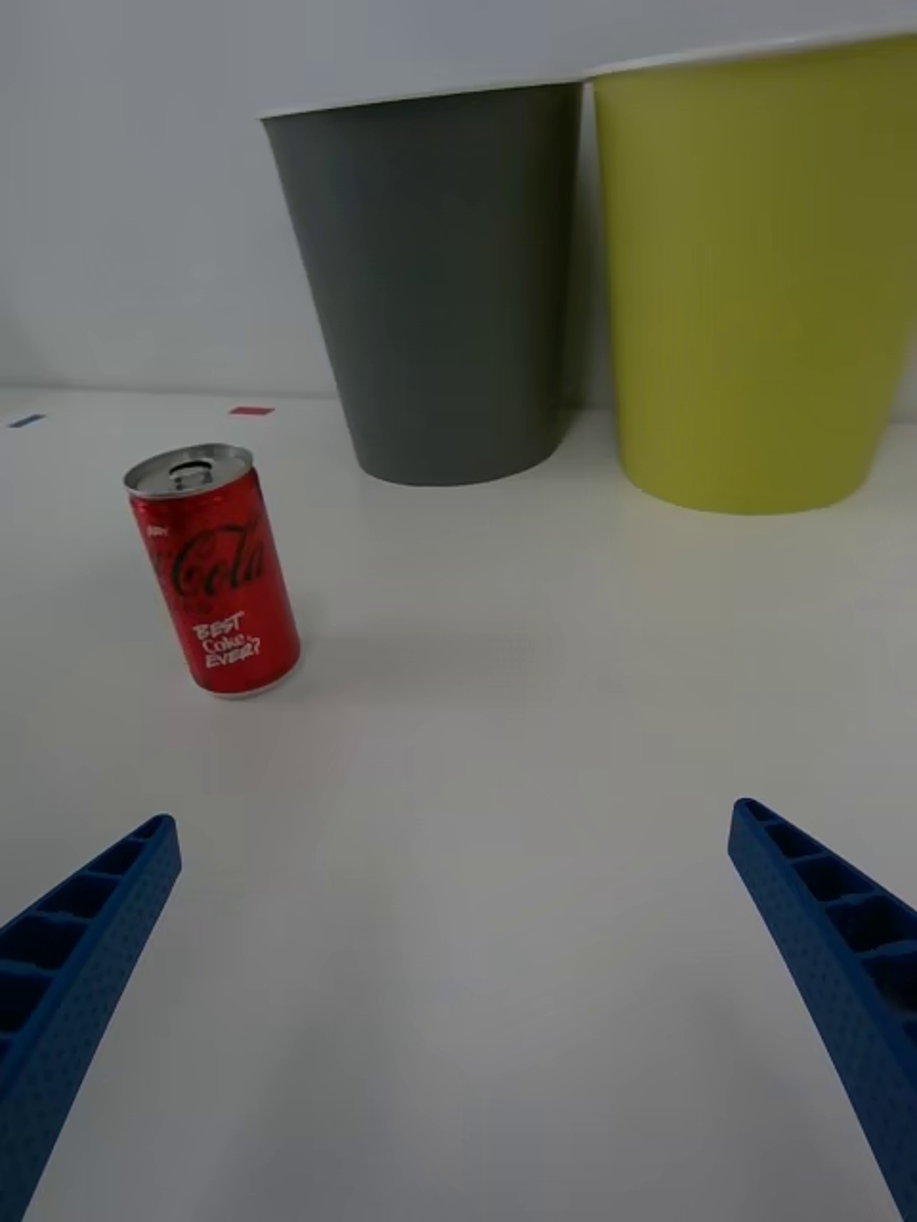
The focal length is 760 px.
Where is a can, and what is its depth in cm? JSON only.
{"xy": [209, 537], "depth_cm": 29.3}
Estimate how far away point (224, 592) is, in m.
0.306
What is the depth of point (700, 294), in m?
0.386
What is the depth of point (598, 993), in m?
0.208
